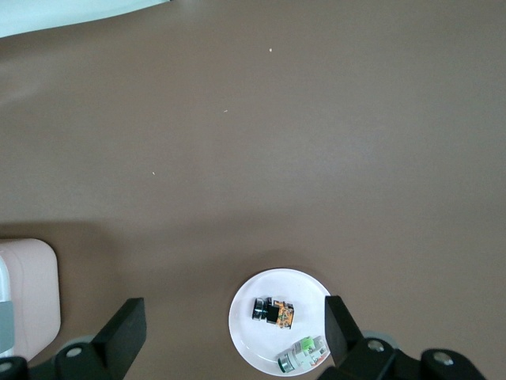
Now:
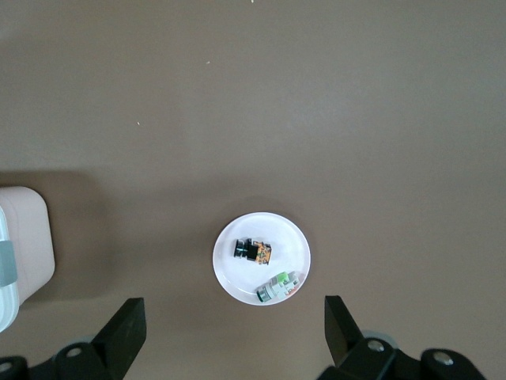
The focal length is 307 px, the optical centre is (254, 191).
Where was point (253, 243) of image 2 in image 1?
[273, 303]
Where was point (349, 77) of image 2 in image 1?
[374, 122]
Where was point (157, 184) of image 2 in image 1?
[171, 236]
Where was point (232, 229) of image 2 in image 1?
[250, 287]
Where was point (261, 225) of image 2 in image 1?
[282, 282]
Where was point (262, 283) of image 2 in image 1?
[284, 348]
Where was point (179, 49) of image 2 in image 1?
[197, 99]
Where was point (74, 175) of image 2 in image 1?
[87, 226]
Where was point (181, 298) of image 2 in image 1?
[193, 365]
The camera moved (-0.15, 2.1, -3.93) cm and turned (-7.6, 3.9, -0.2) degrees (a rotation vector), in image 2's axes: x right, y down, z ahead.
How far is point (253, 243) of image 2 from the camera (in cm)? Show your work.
Match in image 1: (273, 303)
Lens distortion: small
With the camera's turn undone = (273, 303) rotated by (7.6, -3.9, 0.2) degrees = (251, 259)
Parallax in y = 259 - 243 = 16 px
Pixels from centre = 259 - 191 = 68 px
Depth = (focal length * move down - pixels from centre * move ahead) / parallax = (307 * 2.1 - 68 * (-3.93)) / 16 = (644.7 - (-267.24)) / 16 = 911.94 / 16 = 57.0 cm
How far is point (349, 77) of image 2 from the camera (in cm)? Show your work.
Match in image 1: (374, 122)
Lens distortion: small
With the camera's turn undone = (374, 122) rotated by (7.6, -3.9, 0.2) degrees = (355, 80)
Parallax in x = 355 - 349 = 6 px, too small to triangulate
Depth by eye: about 54.4 cm
